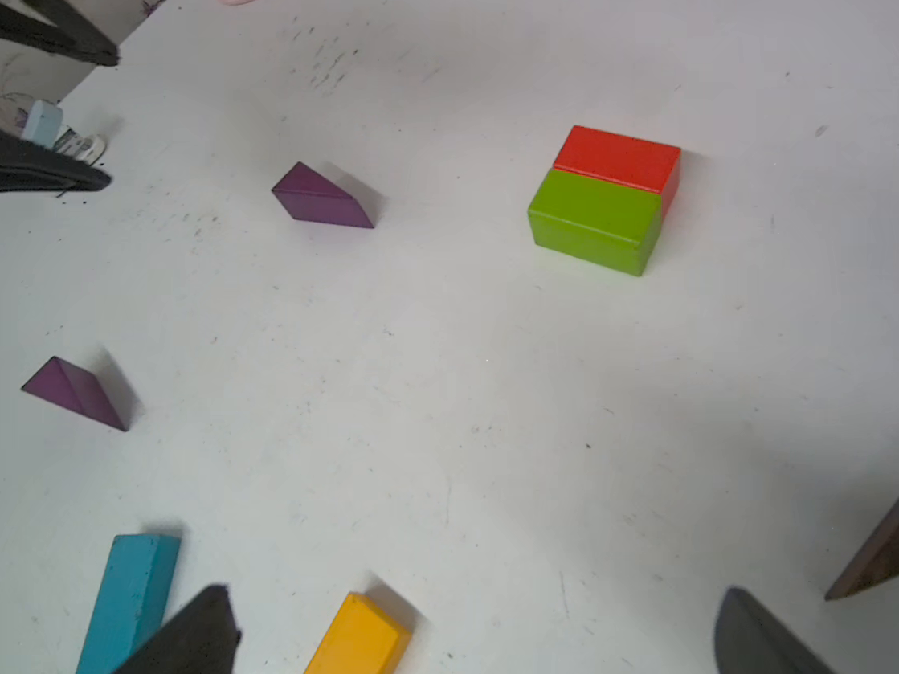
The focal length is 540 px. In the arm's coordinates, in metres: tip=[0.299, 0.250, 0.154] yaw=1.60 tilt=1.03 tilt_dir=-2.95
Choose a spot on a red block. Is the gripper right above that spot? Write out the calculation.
Red block: at (613, 158)
Going straight down, the gripper lands at: (561, 645)
Error right in the picture ≈ 0.049 m
Error up in the picture ≈ 0.203 m
Picture right, in the arm's axes = (cos(yaw), sin(yaw)) = (cos(1.60), sin(1.60)) = (-0.029, 1.000)
Picture up, in the arm's axes = (-sin(yaw), cos(yaw)) = (-1.000, -0.029)
Move = error right × picture right + error up × picture up = 0.049 × (-0.029, 1.000) + 0.203 × (-1.000, -0.029) = (-0.204, 0.043) m
Target = tip + move = (0.299, 0.250) + (-0.204, 0.043) = (0.095, 0.293) m
Distance to move = √((-0.204)² + 0.043²) = 0.208 m
Lined up (within 0.02 m)? 0.208 ≥ 0.02, so no
